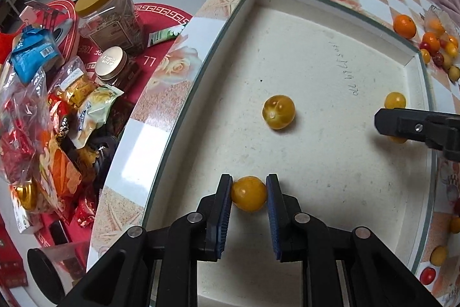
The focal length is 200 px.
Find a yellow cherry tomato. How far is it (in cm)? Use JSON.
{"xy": [249, 194], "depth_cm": 11.2}
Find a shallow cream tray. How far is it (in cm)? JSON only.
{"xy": [328, 3], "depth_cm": 16.4}
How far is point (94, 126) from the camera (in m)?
0.237
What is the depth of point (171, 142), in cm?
11.8
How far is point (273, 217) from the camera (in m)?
0.086
